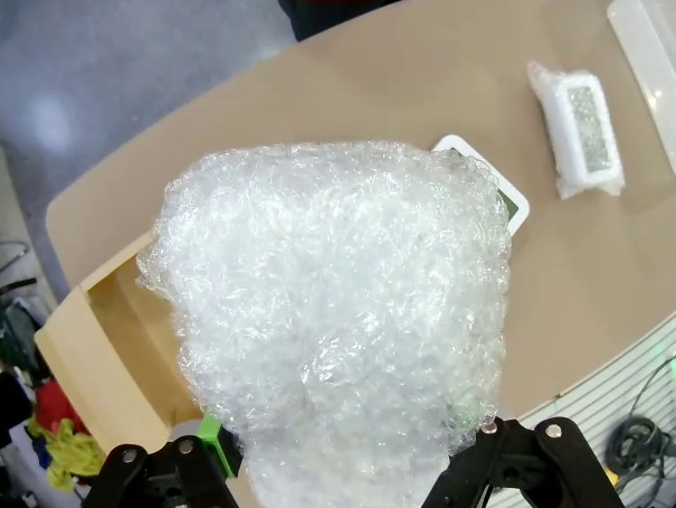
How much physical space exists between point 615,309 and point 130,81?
1688mm

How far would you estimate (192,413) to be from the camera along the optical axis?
502mm

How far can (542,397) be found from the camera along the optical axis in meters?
0.522

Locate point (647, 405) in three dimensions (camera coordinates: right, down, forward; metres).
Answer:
(0.679, 0.328, 0.659)

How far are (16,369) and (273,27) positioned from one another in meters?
1.780

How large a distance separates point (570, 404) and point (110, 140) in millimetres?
1704

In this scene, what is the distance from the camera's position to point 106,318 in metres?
0.450

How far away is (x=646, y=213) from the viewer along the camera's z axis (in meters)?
0.486

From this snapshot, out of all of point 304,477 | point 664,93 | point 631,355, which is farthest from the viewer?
point 631,355

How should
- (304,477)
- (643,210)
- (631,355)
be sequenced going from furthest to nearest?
1. (631,355)
2. (643,210)
3. (304,477)

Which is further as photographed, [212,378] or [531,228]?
[531,228]

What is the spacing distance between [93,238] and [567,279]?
66.8 centimetres

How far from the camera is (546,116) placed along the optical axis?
1.512ft

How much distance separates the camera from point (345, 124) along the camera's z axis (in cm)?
48.4

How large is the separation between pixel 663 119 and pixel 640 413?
0.618 meters

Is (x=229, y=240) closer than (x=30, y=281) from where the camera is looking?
Yes

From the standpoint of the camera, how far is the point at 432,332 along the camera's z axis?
0.291ft

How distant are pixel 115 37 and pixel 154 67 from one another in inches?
10.83

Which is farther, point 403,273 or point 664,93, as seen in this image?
point 664,93

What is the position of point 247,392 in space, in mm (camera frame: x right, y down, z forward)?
(-23, 35, 97)

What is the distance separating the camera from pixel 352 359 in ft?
0.297

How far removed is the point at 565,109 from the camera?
422 mm

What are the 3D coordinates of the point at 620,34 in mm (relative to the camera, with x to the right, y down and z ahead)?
(424, -332, 439)
